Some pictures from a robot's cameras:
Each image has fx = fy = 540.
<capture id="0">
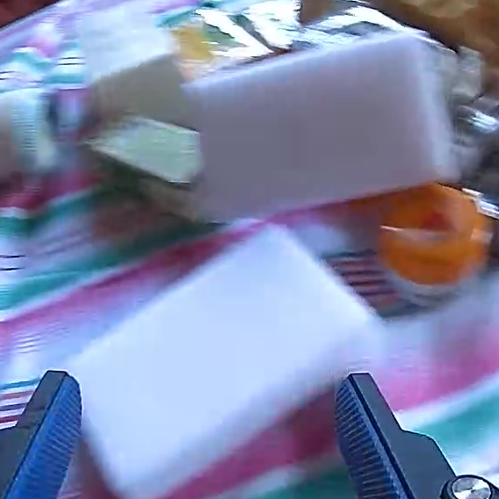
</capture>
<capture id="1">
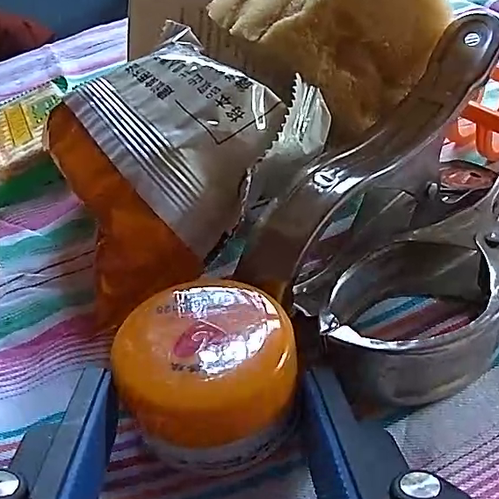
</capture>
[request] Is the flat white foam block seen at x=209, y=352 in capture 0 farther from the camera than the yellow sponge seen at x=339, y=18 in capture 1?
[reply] Yes.
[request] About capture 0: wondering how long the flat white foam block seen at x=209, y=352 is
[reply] About 98 mm.
